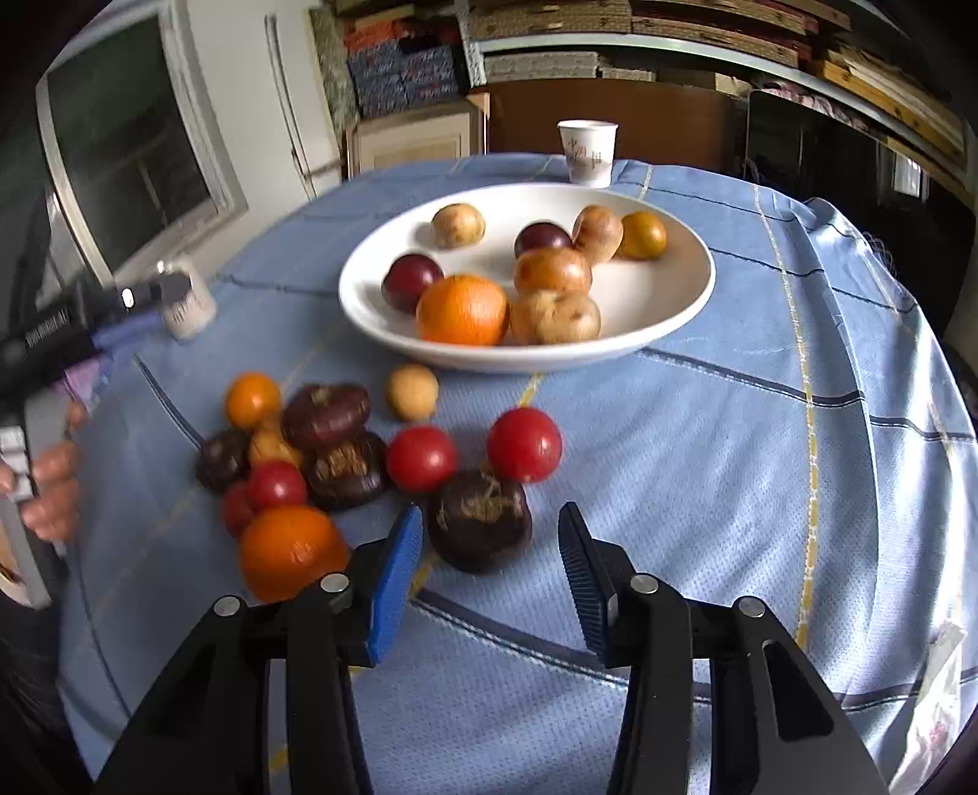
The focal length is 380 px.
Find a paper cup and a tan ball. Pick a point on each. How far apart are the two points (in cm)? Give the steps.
Paper cup: at (587, 151), depth: about 35.9 cm
Tan ball: at (411, 392), depth: about 17.7 cm
Gap across the image: about 34.1 cm
Depth gap = 35.9 - 17.7 = 18.2 cm
Straight-line distance = sqrt(gap across the image^2 + depth gap^2) = sqrt(34.1^2 + 18.2^2) = 38.7 cm
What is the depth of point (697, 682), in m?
0.097
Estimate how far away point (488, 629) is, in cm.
12.5
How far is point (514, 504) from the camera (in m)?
0.138
